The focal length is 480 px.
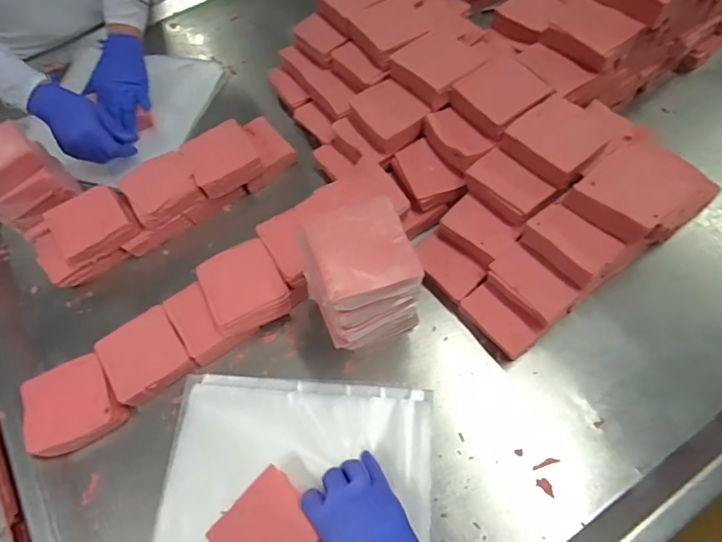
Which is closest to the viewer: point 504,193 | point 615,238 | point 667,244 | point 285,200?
point 615,238

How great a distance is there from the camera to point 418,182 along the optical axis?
63.5cm

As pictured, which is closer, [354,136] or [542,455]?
[542,455]

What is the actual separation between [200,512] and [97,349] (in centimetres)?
22.9

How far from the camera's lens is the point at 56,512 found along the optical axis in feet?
1.693

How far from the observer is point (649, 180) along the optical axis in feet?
1.749

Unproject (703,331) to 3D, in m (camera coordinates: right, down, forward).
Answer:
(0.415, 0.074, 0.582)

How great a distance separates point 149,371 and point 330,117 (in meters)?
0.431

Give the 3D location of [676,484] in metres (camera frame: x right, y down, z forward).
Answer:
(0.326, 0.221, 0.496)

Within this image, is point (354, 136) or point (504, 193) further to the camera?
point (354, 136)

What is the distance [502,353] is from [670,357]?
19.8 centimetres

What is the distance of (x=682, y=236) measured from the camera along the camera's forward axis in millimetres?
619

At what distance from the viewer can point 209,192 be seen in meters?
0.657

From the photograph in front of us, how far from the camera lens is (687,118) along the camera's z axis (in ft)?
2.373

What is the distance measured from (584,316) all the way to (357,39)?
48.8cm

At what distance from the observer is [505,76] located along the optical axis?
603mm

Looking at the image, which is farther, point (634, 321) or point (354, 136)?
point (354, 136)

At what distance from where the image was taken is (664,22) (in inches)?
23.62

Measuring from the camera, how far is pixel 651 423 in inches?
20.58

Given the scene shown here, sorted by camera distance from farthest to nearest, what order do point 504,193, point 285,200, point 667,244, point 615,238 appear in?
point 285,200
point 667,244
point 504,193
point 615,238

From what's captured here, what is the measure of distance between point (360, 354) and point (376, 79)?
38.5 cm

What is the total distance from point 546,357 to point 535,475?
13.6cm

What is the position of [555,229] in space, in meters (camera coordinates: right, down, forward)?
(0.211, -0.045, 0.520)
